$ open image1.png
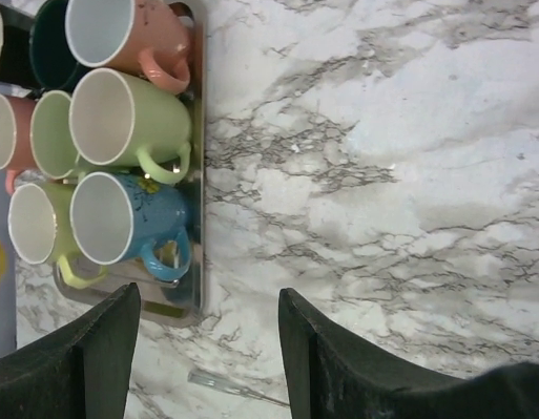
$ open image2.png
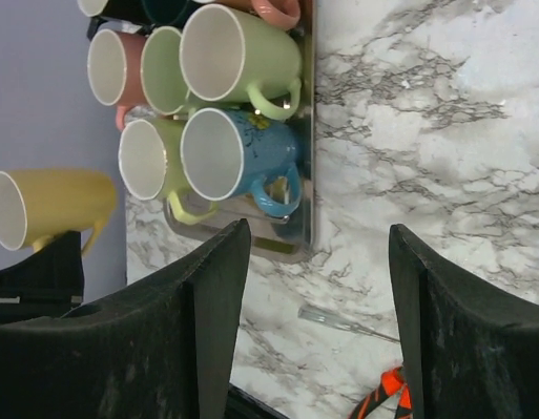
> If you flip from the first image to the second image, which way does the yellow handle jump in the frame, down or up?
up
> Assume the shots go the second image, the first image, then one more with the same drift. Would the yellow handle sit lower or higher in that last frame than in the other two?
lower
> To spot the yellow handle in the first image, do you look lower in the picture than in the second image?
yes
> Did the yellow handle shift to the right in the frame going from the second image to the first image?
no
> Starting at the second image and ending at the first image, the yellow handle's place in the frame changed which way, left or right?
left
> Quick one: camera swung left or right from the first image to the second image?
left
